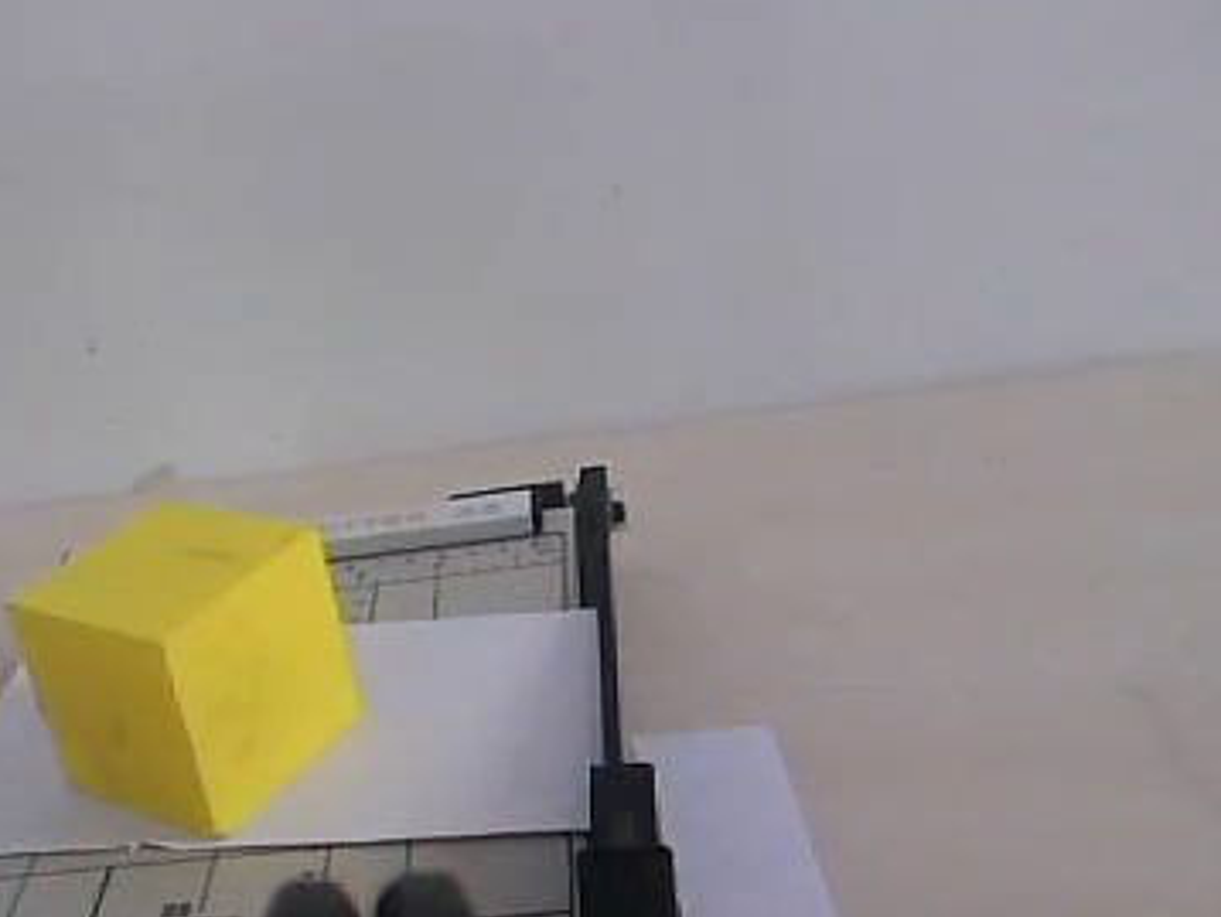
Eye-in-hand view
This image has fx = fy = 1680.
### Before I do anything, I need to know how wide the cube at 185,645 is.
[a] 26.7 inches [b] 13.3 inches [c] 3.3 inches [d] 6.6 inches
[c] 3.3 inches

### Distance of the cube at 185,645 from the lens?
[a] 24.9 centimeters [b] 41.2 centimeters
[b] 41.2 centimeters

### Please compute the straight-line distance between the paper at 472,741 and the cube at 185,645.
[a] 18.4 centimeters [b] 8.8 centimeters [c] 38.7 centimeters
[b] 8.8 centimeters

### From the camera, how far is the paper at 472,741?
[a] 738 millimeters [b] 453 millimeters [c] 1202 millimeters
[b] 453 millimeters

